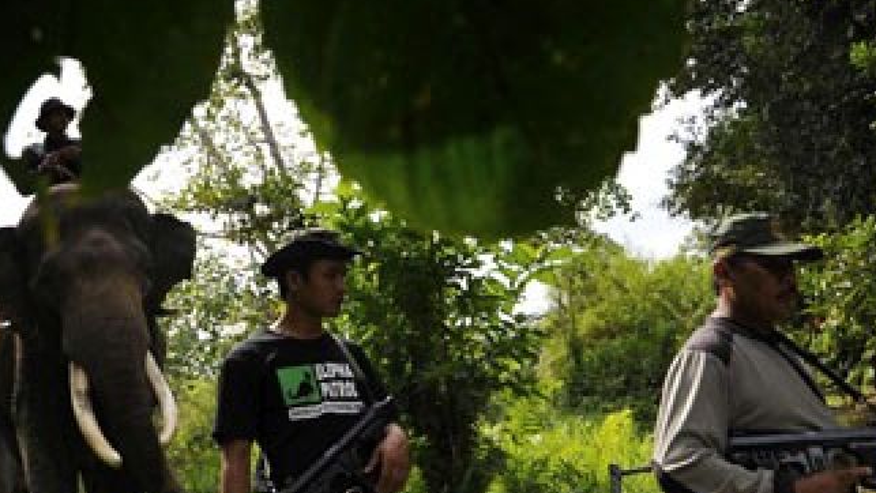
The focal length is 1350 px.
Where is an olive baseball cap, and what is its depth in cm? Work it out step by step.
Location: (760, 240)
Edges: (715, 228), (820, 252)
Size in pixels = √((820 − 715)² + (252 − 228)²) = 108 px
Real size ≈ 28.5 cm
Distance = focal length × real size ÷ size in pixels = 1350 × 28.5 ÷ 108 = 356.2 cm
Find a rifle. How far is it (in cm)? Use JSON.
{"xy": [799, 454], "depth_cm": 339.4}
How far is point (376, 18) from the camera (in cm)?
125.4
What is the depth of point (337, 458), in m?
3.71
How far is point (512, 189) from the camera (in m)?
1.26
